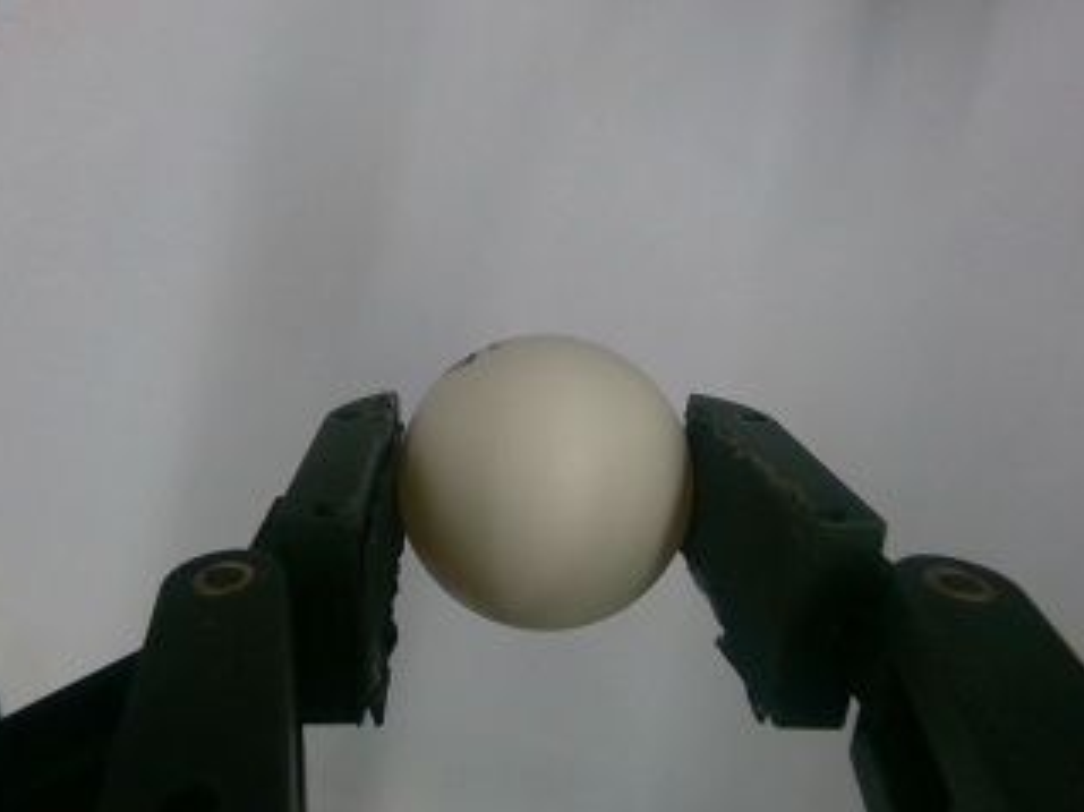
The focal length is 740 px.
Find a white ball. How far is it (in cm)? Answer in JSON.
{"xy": [545, 480], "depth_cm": 7.9}
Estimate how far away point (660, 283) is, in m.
0.28
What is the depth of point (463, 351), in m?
0.29
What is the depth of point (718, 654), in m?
0.27
